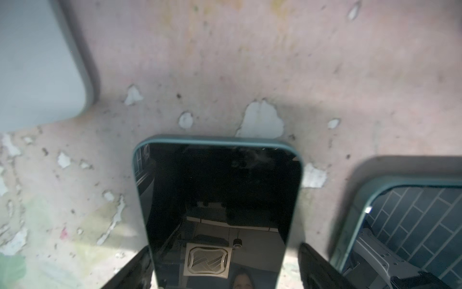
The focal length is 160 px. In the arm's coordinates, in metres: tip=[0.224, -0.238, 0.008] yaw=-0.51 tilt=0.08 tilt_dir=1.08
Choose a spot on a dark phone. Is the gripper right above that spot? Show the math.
Dark phone: at (217, 190)
Spot straight below the gripper: (223, 252)
Offset right in the picture ≈ -0.003 m
Offset up in the picture ≈ 0.040 m
Picture right, in the arm's axes = (cos(yaw), sin(yaw)) = (cos(-0.51), sin(-0.51)) = (0.873, -0.488)
Picture up, in the arm's axes = (-sin(yaw), cos(yaw)) = (0.488, 0.873)
Move = offset right × picture right + offset up × picture up = -0.003 × (0.873, -0.488) + 0.040 × (0.488, 0.873) = (0.017, 0.036) m
Goal = tip + move = (0.224, -0.238) + (0.017, 0.036) = (0.241, -0.202) m
Length of the move = √(0.017² + 0.036²) = 0.040 m
Lined up (within 0.02 m)? 0.040 ≥ 0.02, so no
